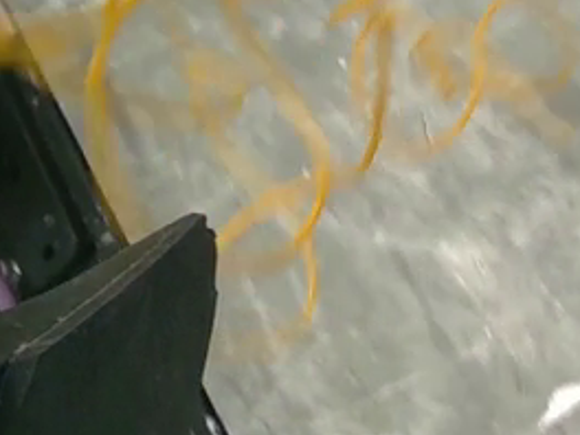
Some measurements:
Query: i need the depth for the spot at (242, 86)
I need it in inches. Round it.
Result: 14
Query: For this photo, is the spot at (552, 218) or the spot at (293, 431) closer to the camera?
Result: spot at (552, 218)
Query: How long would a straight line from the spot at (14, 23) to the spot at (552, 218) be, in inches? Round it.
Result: 11
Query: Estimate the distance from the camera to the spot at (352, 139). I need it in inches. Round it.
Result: 13
